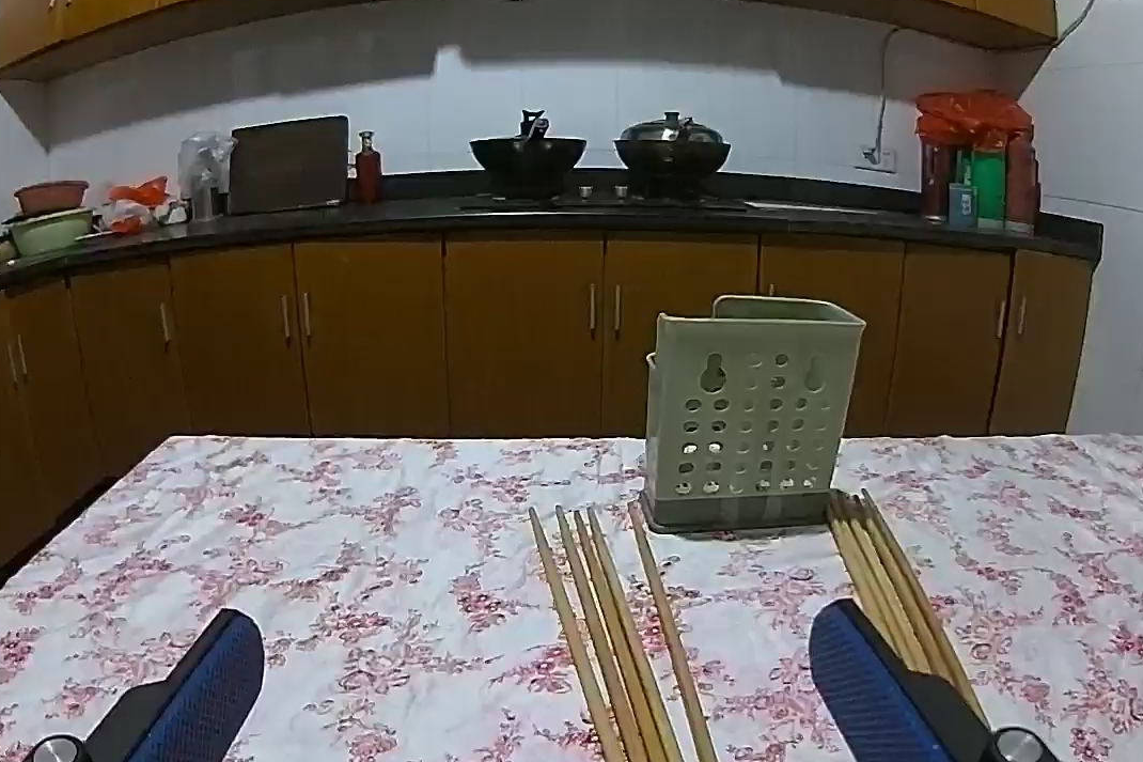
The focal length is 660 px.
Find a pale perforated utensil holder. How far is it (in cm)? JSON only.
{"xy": [750, 386], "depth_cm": 38.4}
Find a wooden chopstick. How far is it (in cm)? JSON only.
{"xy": [613, 752], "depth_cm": 24.9}
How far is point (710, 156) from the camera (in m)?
1.593
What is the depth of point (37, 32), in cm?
140.2
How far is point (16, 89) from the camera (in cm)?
162.1
